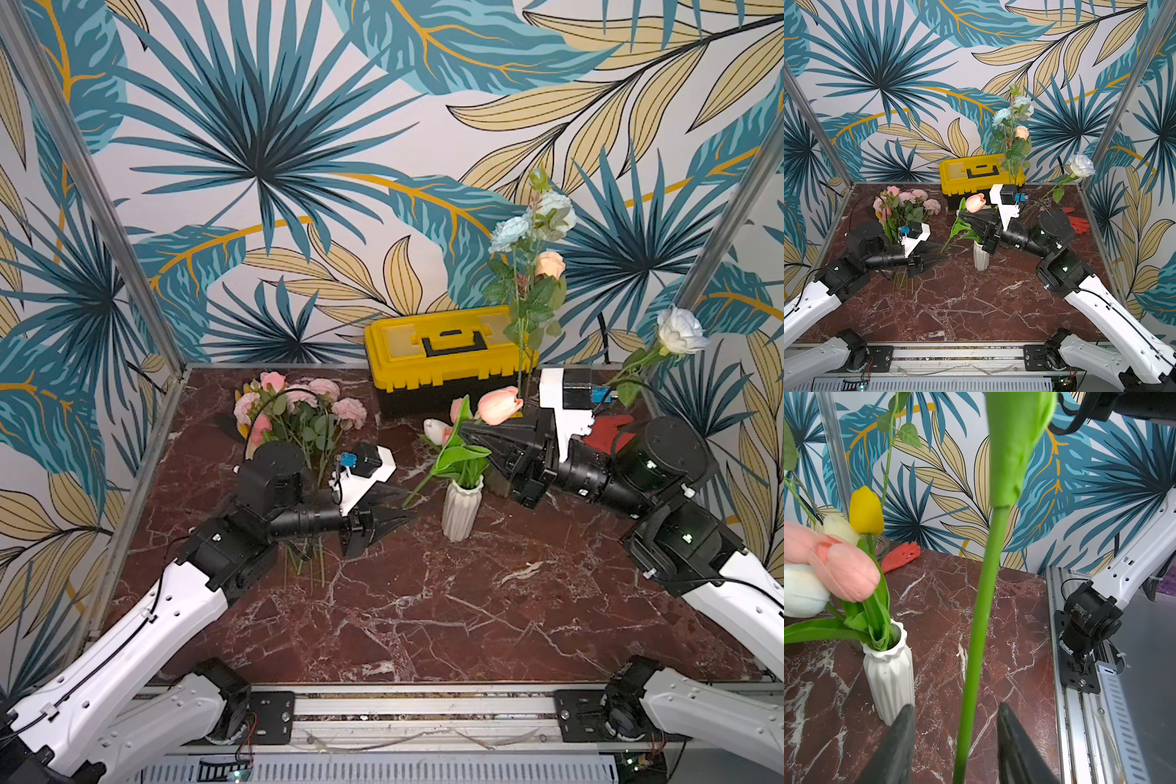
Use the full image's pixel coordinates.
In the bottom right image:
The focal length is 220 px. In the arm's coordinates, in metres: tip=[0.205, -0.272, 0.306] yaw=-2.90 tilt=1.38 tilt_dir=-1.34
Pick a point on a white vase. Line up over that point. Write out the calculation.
White vase: at (891, 683)
Going straight down, the gripper lands at: (954, 711)
Gap right in the picture ≈ -0.066 m
Gap up in the picture ≈ 0.102 m
Picture right, in the arm's axes = (cos(yaw), sin(yaw)) = (cos(-2.90), sin(-2.90)) = (-0.971, -0.239)
Picture up, in the arm's axes = (-sin(yaw), cos(yaw)) = (0.239, -0.971)
Move = gap right · picture right + gap up · picture up = -0.066 · (-0.971, -0.239) + 0.102 · (0.239, -0.971) = (0.088, -0.083) m
New position = tip + move = (0.205, -0.272) + (0.088, -0.083) = (0.293, -0.355) m
Length of the move = √(0.088² + (-0.083)²) = 0.121 m
Lined up before the move (within 0.02 m)? 0.121 ≥ 0.02, so no
